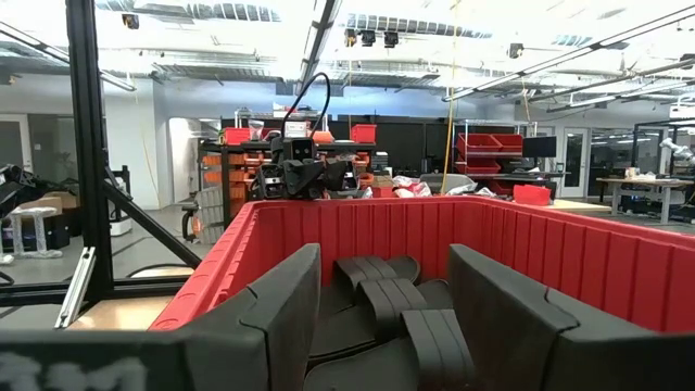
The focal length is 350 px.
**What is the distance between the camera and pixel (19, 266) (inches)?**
130.9 in

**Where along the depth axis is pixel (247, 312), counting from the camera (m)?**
0.063 m

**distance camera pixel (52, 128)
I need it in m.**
4.513 m

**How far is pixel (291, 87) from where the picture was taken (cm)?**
532.5 cm

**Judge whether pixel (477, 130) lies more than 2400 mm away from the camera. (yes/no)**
yes

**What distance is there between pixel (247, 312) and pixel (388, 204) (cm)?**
57.1 cm

